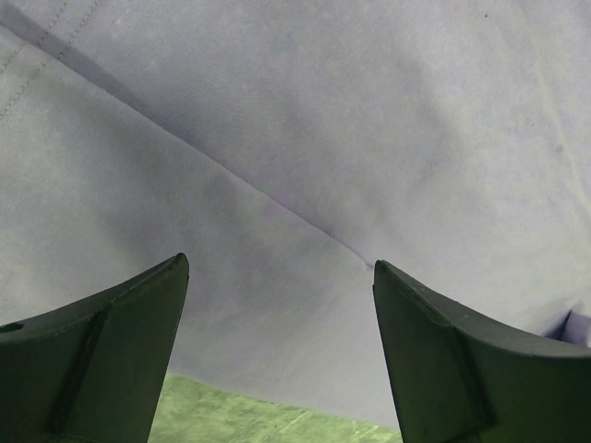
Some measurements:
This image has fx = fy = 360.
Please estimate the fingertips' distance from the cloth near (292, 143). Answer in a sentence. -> I estimate 5.9 cm.
